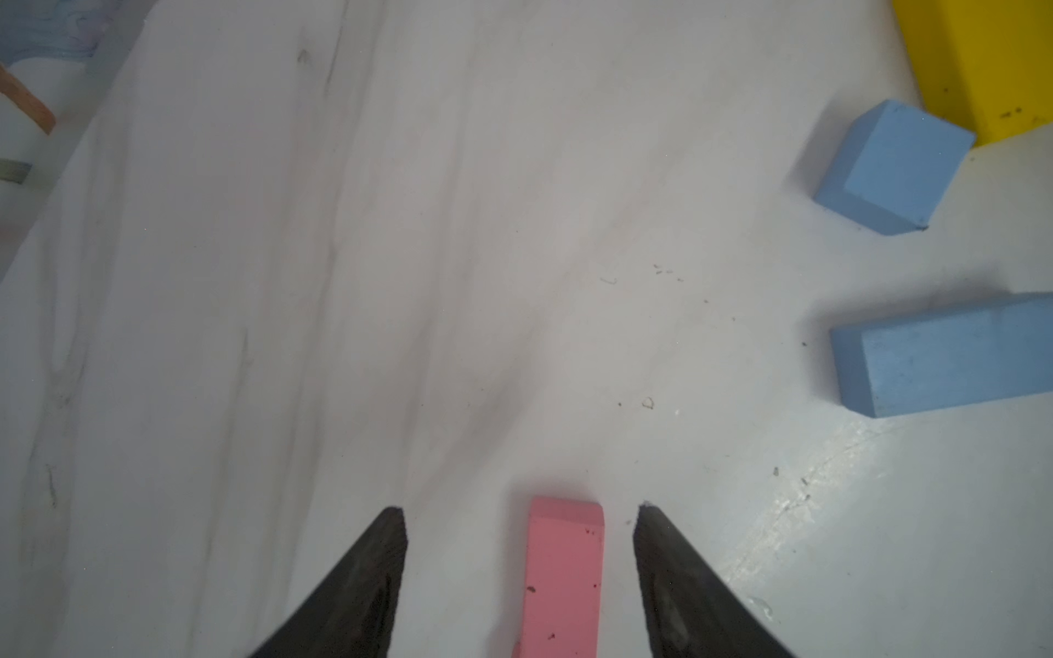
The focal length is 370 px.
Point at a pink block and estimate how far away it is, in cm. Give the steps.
Location: (564, 574)
Endpoints: (525, 577), (600, 583)
Apparent size = sqrt((600 - 525)^2 + (583 - 577)^2) = 75 px
Real size ≈ 2.8 cm
Depth = focal length * real size / apparent size = 370 * 2.8 / 75 = 13.8 cm
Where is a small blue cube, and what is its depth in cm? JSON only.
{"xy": [894, 168], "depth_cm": 11.9}
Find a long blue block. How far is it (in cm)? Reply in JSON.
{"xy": [939, 355], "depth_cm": 11.8}
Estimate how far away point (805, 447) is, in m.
0.14
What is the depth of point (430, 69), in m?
0.15
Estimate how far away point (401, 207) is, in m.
0.16
